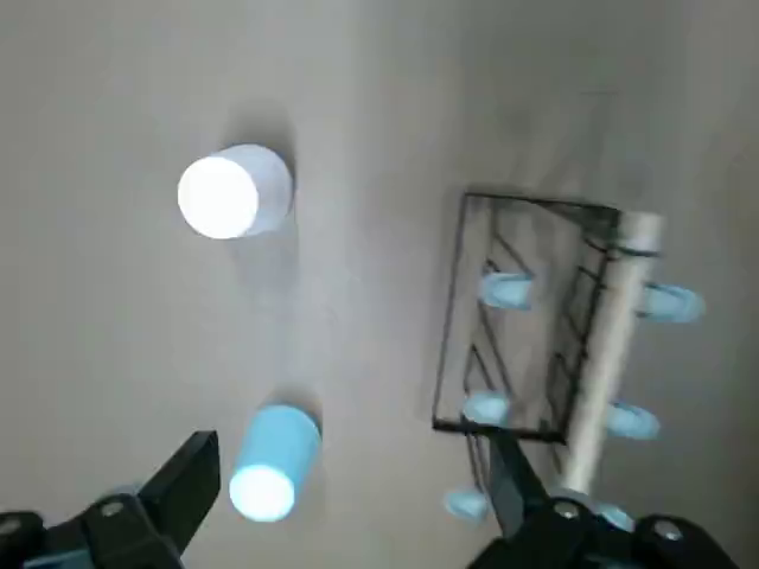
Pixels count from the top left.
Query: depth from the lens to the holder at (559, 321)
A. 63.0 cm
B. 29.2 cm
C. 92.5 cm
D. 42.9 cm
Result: D.
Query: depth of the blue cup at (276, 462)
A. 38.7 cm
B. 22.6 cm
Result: A.
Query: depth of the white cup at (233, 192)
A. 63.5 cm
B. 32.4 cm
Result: B.
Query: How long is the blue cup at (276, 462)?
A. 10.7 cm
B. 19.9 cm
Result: A.
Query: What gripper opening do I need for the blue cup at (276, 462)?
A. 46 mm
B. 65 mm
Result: B.
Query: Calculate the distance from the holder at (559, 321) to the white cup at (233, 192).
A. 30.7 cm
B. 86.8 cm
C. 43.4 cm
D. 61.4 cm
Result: A.
